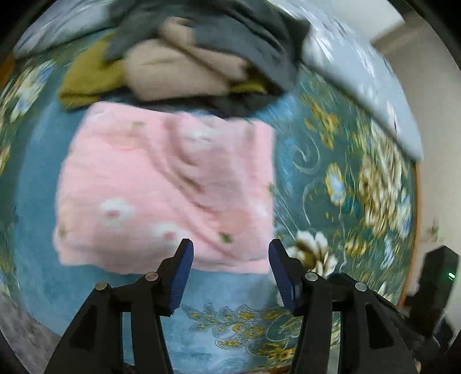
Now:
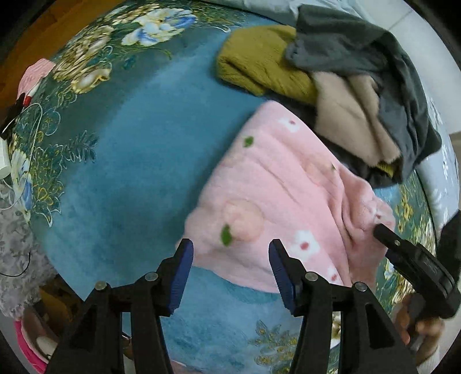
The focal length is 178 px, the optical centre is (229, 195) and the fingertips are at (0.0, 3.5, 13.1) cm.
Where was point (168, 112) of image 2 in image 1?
[44, 159]
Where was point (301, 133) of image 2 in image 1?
[102, 116]
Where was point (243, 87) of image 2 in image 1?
[83, 105]
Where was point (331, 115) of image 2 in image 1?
[140, 77]
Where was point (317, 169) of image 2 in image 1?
[123, 136]
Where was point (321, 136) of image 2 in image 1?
[151, 101]
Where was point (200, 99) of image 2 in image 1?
[59, 135]
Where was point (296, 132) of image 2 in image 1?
[98, 118]
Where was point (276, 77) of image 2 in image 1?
[98, 80]
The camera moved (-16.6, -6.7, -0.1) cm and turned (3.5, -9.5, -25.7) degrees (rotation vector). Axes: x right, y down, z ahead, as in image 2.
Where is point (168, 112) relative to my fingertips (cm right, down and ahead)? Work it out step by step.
Match in image 1: (44, 159)
Lens distortion: too large to triangulate
Depth by eye ≈ 25.5 cm
Right of the camera ≈ -9.9 cm
Down from the camera ≈ -13.4 cm
Offset = (right, down, depth) - fingertips = (-9.9, -13.4, 25.5) - (0.0, 3.5, 13.1) = (-9.9, -16.9, 12.4) cm
Is that point where the fingertips would close? no
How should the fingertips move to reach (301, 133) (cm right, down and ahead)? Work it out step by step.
Match in image 1: (102, 116)
Lens distortion: too large to triangulate
Depth by eye ≈ 21.1 cm
Right of the camera ≈ 9.4 cm
Down from the camera ≈ -8.1 cm
Offset = (right, down, depth) - fingertips = (9.4, -8.1, 21.1) - (0.0, 3.5, 13.1) = (9.4, -11.6, 8.0) cm
Is that point where the fingertips would close? no
